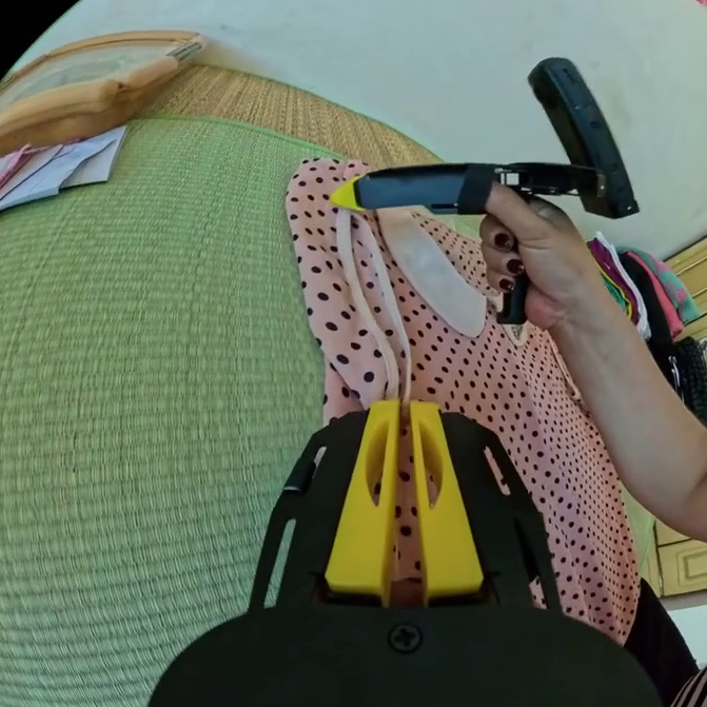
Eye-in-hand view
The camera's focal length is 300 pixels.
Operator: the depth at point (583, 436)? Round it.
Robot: 40 centimetres
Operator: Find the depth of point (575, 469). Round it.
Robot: 34 centimetres
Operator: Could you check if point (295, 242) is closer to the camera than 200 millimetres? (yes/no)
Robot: no
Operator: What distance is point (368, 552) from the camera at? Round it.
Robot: 6 centimetres
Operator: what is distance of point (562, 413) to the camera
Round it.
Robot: 39 centimetres
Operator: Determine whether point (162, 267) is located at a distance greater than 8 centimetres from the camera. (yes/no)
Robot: yes
